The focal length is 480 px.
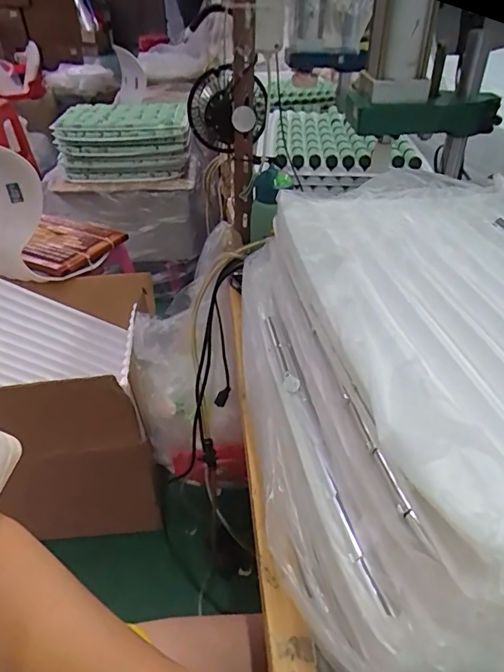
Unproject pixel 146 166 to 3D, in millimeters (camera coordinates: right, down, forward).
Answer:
(-372, -599, 1675)

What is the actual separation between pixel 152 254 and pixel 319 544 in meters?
1.56

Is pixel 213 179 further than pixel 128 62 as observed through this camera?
No

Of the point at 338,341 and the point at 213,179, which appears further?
the point at 213,179

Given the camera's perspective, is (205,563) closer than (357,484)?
No

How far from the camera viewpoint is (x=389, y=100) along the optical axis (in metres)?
0.63

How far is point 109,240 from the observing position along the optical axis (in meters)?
1.29

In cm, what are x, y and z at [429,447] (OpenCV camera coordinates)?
(8.7, 5.5, 23.3)

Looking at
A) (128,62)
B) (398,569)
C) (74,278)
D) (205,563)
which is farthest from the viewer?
(128,62)

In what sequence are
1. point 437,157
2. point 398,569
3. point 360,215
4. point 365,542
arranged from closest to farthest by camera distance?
point 398,569 → point 365,542 → point 360,215 → point 437,157

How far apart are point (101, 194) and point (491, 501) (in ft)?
5.62

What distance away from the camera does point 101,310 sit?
1.22 meters

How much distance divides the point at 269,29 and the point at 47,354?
755mm

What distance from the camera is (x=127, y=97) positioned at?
224.3 centimetres

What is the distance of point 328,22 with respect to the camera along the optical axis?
4.264ft

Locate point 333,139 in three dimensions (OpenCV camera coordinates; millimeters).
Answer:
(166, -399, 967)

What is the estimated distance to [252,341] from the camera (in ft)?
1.56

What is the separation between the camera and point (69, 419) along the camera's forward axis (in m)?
0.92

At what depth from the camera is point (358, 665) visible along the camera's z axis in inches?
10.84

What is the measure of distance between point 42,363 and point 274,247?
2.261 ft

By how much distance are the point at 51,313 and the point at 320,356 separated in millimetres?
864

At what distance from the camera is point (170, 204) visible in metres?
1.67

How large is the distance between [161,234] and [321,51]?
79.5cm
